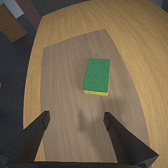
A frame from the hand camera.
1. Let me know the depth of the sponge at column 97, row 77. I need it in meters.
0.265 m
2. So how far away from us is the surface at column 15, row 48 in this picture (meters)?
1.723 m
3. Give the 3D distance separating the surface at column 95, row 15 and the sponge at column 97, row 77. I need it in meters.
0.420 m
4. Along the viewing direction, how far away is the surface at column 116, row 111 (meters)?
0.251 m
